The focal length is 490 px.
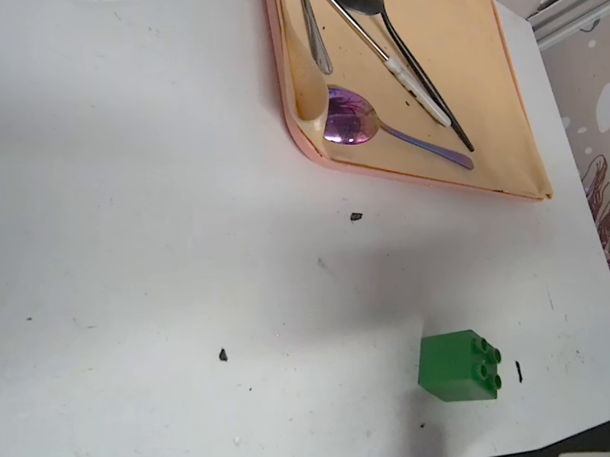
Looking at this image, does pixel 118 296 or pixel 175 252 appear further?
pixel 175 252

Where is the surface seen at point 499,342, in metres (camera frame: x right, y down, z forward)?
(0.162, 0.089, 0.422)

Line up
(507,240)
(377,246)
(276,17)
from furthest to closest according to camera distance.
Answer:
1. (507,240)
2. (377,246)
3. (276,17)

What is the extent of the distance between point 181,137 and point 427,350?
21.0 cm

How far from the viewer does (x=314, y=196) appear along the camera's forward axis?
31.2 centimetres

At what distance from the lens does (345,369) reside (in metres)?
0.290

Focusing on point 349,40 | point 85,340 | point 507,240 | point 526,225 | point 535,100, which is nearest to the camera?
point 85,340

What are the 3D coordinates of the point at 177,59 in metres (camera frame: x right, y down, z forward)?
(-0.070, -0.087, 0.266)

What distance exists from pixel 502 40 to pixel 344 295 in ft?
1.394

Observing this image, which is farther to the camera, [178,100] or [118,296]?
[178,100]

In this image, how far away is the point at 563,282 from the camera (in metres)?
0.552

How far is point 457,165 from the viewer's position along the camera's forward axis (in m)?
0.445

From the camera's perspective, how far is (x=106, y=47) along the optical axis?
23.7 cm

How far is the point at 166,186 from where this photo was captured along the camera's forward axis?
23.9 cm

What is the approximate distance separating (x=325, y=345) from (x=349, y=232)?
75mm

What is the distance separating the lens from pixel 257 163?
28.5cm

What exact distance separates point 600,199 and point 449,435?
55.9 centimetres

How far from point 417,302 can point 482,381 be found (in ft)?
0.218

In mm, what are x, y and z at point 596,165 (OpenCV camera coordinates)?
(433, -88, 753)

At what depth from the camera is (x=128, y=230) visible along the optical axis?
0.220m

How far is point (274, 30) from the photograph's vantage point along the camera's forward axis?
0.312m

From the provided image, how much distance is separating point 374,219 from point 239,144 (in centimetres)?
11.7

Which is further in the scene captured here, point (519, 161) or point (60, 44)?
point (519, 161)
